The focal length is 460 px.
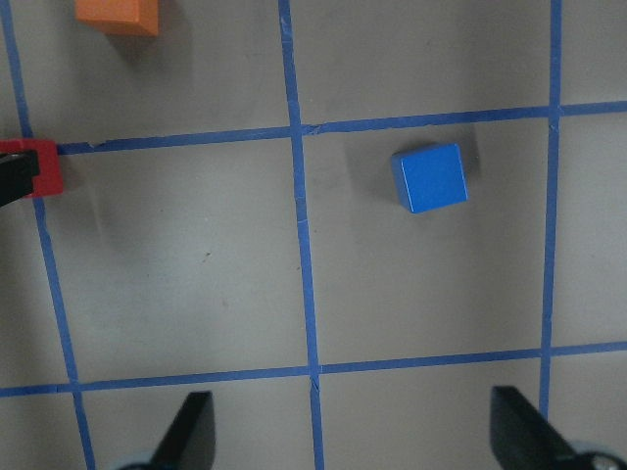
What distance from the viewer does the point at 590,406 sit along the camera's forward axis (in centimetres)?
47.8

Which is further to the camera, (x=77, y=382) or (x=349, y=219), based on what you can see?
(x=77, y=382)

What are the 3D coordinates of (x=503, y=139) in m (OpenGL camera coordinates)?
(0.173, 0.088, -0.421)

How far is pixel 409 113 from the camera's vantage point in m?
0.415

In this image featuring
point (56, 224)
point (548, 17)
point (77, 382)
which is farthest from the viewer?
point (77, 382)

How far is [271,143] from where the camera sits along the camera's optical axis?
0.419 meters

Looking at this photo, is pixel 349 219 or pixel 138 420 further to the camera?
pixel 138 420

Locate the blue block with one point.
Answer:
(428,178)

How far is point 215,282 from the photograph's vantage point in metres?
0.446

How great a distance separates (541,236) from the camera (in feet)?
1.443

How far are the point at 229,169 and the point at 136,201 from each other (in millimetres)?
93

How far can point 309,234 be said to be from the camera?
1.434 ft

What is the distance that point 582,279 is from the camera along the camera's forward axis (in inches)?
17.68

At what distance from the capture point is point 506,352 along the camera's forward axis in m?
0.465

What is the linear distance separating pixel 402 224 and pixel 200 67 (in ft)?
0.767

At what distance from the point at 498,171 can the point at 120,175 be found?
352 millimetres

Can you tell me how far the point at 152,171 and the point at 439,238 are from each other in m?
0.278

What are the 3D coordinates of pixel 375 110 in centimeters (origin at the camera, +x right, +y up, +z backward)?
(5.5, 11.4, -41.4)
